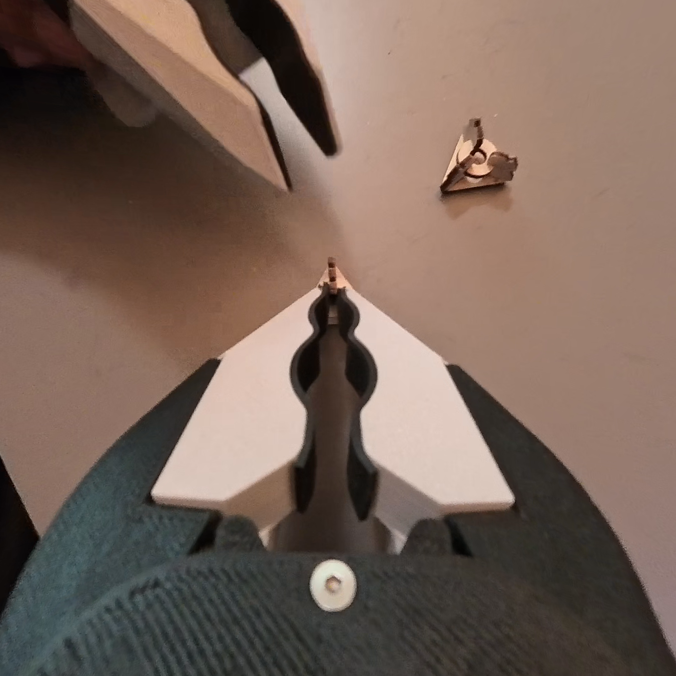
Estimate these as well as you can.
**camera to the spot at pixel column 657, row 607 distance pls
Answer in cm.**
15.9 cm.

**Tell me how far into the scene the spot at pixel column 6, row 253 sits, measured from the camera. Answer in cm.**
17.6 cm.

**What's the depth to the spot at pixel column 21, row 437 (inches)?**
6.7 in.

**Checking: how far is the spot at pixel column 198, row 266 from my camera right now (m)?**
0.174 m.

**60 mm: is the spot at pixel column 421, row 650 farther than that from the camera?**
Nope.

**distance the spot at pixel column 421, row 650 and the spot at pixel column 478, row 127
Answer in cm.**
17.5 cm.

